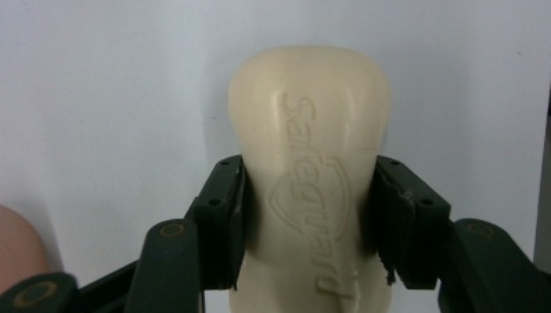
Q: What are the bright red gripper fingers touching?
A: The fingers are black, not red; they touch a cream-coloured bar.
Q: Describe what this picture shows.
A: A black two-fingered gripper is around a cream-coloured Safeguard soap bar over a white surface, with part of a rounded pinkish object at the left edge.
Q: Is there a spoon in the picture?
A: No, no spoon is visible.
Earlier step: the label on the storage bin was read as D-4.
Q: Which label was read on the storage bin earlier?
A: The storage bin's label was read as D-4.
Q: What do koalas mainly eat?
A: Eucalyptus leaves.
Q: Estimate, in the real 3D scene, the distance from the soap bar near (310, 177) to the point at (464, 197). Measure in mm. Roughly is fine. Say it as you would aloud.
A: Ninety millimetres
